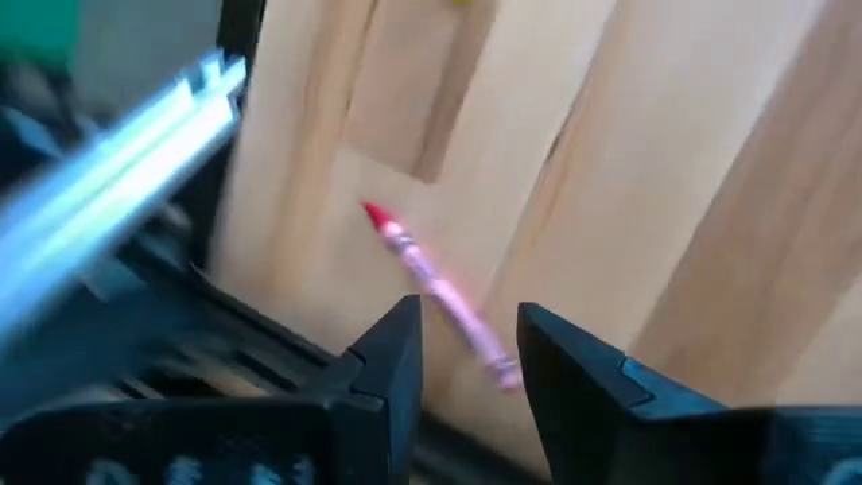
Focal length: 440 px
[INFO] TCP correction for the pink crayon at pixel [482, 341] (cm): right 0.7 / down 4.2
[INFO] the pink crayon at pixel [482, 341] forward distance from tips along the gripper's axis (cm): 5.3
